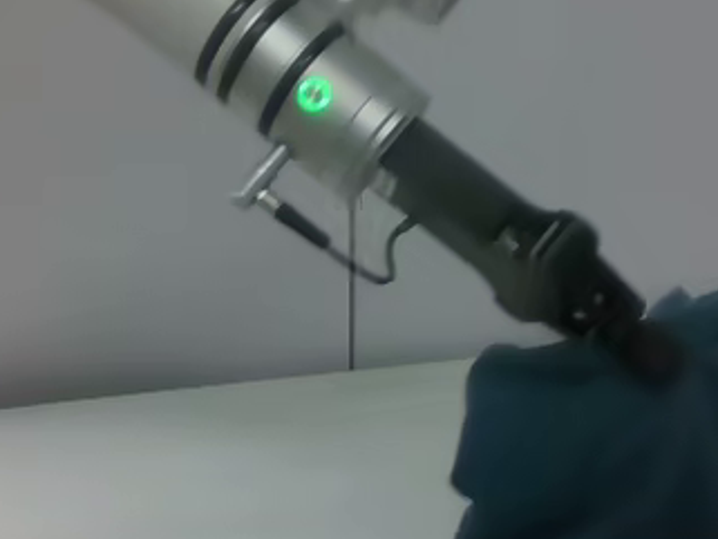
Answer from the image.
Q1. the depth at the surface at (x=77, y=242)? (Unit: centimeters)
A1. 89.9 centimeters

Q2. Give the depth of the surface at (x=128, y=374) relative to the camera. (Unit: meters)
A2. 0.933 meters

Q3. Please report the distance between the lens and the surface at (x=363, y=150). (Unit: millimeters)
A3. 557 millimeters

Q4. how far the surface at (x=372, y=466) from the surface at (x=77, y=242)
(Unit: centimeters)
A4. 26.0 centimeters

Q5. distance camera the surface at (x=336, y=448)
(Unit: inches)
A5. 32.2 inches

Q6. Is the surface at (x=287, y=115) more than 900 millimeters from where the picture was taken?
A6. no

